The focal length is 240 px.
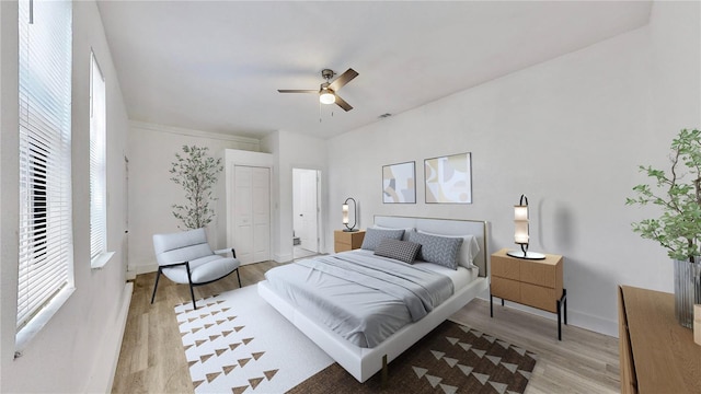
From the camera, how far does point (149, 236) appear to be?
4.47m

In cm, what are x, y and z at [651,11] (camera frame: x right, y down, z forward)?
(243, -150, 198)

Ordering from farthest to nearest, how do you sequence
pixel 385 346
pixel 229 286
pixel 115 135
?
1. pixel 229 286
2. pixel 115 135
3. pixel 385 346

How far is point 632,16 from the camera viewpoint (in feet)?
6.70

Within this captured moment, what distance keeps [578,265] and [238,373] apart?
131 inches

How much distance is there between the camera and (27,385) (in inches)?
31.2

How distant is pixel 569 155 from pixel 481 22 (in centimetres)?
165

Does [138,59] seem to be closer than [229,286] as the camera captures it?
Yes

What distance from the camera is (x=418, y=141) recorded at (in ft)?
12.7

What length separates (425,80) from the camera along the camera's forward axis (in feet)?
9.92

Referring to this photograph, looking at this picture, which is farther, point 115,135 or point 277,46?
point 115,135

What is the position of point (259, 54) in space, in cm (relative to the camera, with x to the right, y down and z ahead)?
(-90, -141, 241)

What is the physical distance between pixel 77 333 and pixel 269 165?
4.25 m

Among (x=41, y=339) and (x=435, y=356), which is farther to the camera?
(x=435, y=356)

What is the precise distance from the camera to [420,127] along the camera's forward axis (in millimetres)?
3855

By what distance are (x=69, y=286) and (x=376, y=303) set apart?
181 centimetres

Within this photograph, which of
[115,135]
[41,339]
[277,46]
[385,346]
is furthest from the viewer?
[115,135]

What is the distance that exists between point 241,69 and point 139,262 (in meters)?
3.98

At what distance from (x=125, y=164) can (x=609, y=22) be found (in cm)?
603

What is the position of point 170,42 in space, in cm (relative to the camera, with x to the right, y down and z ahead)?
(-163, -140, 221)

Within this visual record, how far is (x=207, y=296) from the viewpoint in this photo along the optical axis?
3.34 meters

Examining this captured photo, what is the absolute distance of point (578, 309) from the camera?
250cm

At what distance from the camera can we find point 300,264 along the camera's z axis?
3.02 meters
